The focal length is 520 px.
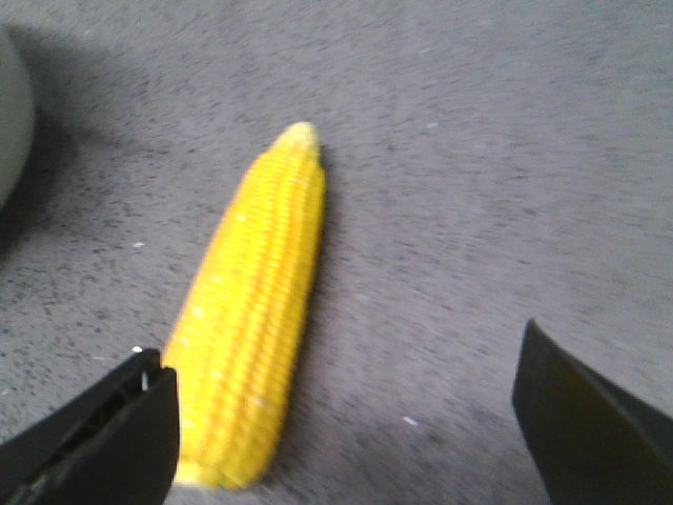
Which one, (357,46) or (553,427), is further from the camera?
(357,46)

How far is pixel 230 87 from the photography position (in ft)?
1.143

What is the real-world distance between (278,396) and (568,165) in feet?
0.722

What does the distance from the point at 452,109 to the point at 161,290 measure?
8.31 inches

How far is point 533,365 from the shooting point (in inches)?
4.13

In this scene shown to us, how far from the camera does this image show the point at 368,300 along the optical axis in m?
0.260

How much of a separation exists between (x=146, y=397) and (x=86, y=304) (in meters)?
0.181

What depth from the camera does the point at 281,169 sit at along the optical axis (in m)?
0.255

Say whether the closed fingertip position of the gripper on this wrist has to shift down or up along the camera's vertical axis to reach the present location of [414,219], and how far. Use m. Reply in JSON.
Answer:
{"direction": "up", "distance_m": 0.044}

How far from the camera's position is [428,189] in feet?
0.983

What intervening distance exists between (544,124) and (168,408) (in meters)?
0.295

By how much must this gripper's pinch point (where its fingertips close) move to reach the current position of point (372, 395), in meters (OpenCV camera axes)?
(0.015, 0.038, 0.117)

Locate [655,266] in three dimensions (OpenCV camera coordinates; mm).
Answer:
(167, 14, 271)

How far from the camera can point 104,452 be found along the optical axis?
8.6 centimetres

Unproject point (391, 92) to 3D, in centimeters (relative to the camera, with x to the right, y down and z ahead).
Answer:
(3.9, -9.9, 34.6)

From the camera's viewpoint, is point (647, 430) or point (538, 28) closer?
point (647, 430)

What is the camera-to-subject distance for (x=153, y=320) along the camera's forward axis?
0.254 m

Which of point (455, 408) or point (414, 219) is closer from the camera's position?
point (455, 408)

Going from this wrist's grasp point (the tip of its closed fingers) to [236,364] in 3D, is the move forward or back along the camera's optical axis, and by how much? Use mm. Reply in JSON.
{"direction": "forward", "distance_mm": 78}

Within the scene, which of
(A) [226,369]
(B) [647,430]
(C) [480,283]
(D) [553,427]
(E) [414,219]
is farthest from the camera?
(E) [414,219]

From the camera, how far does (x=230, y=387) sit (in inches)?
7.48

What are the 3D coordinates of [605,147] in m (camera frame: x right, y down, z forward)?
(0.165, -0.056, 0.317)

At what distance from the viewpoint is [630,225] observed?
28.5 cm

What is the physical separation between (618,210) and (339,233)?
0.513ft

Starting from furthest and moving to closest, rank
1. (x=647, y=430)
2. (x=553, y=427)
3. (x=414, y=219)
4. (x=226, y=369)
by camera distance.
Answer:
(x=414, y=219) > (x=226, y=369) > (x=553, y=427) > (x=647, y=430)

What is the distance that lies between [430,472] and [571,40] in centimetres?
31.7

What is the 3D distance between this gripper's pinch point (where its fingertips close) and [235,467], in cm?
9.4
